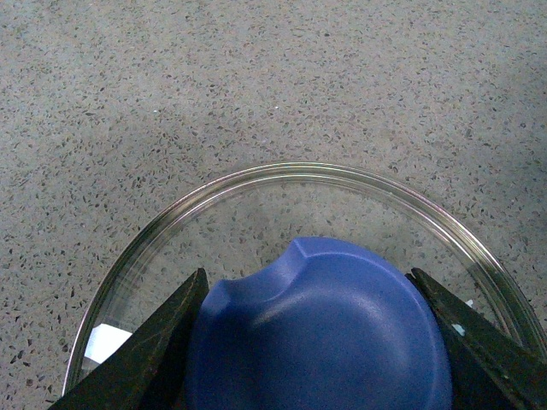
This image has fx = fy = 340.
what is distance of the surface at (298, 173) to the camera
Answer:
15.6 cm
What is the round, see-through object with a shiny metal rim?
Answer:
A glass pot lid
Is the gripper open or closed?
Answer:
The gripper looks closed around the blue knob, with a dark finger on each side of it.
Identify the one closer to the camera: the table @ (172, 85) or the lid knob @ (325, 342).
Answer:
The lid knob
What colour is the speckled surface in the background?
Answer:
Grey
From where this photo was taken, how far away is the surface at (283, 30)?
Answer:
22.2 cm
